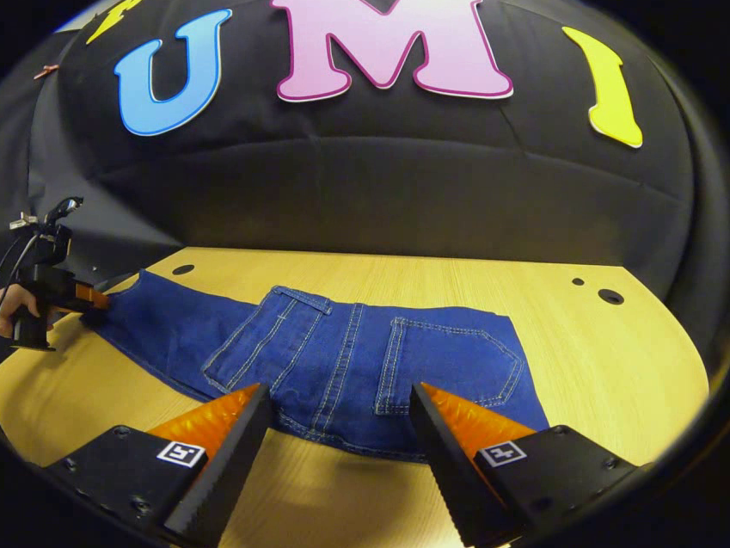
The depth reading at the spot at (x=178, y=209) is 0.551 meters.
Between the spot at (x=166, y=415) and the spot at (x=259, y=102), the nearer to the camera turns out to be the spot at (x=166, y=415).
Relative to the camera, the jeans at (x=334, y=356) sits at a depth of 0.250 meters.
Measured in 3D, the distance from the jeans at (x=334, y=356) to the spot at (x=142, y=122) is 0.645 meters.
